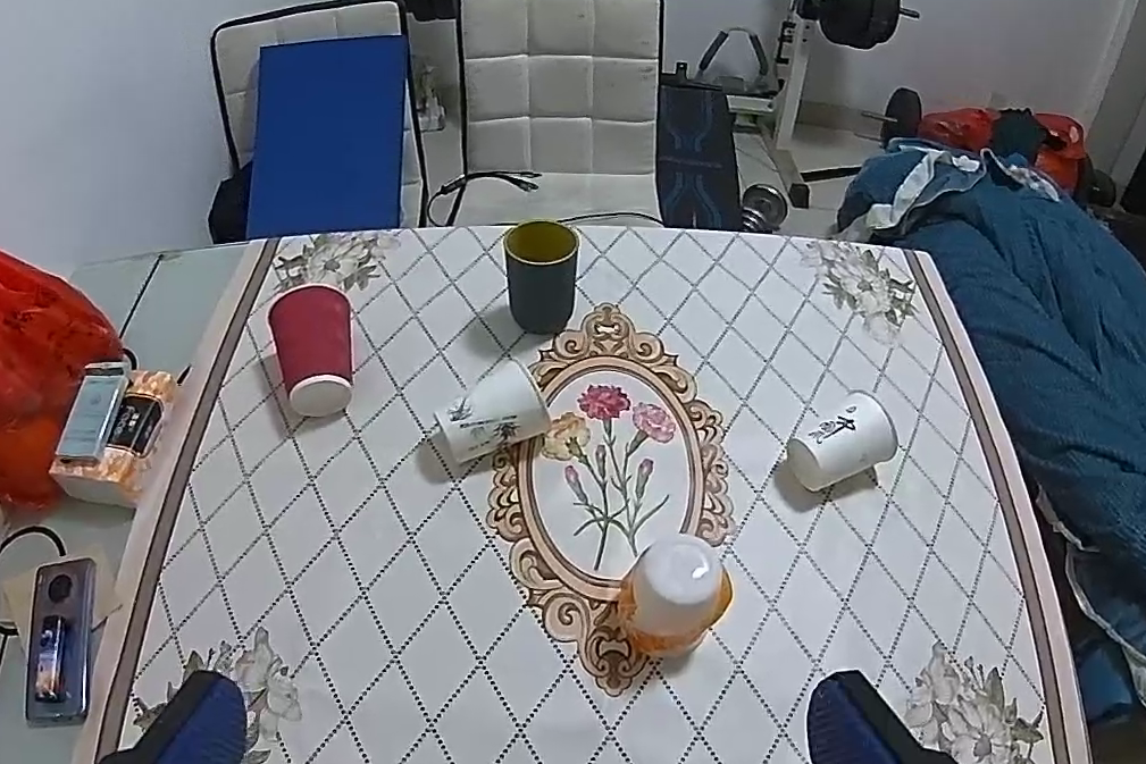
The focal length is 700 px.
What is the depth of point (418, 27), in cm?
189.0
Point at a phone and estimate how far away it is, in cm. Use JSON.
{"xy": [66, 585], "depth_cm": 55.8}
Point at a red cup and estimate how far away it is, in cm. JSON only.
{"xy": [312, 318], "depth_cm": 63.8}
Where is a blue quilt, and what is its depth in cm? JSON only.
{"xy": [1070, 380], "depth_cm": 110.4}
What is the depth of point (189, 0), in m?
0.973
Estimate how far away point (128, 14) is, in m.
0.808
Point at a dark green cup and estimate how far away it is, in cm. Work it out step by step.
Position in the image: (540, 252)
Endpoints: (541, 221), (541, 333)
Apparent span = 333 − 221 = 112 px
True span ≈ 11.4 cm
Distance = focal length × true span / apparent span = 700 × 11.4 / 112 = 71.2 cm
